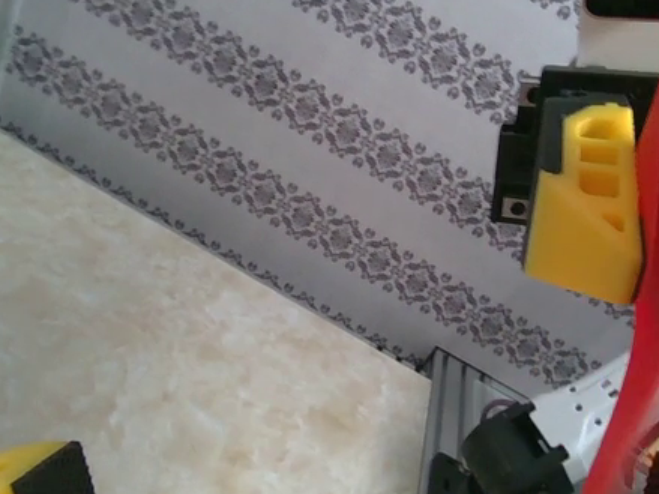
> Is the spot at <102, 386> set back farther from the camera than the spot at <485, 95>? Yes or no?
no
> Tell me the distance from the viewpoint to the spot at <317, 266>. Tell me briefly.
It's about 82.7 cm away.
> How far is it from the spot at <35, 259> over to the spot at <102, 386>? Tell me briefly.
I'd say 17.3 cm.
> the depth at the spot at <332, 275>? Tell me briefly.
The spot at <332, 275> sits about 82.6 cm away.
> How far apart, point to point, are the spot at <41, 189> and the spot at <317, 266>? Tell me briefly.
Close to 35.5 cm.
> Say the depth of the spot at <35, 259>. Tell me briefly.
Its depth is about 60.4 cm.
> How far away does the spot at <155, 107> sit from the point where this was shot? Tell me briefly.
80.3 cm or so.
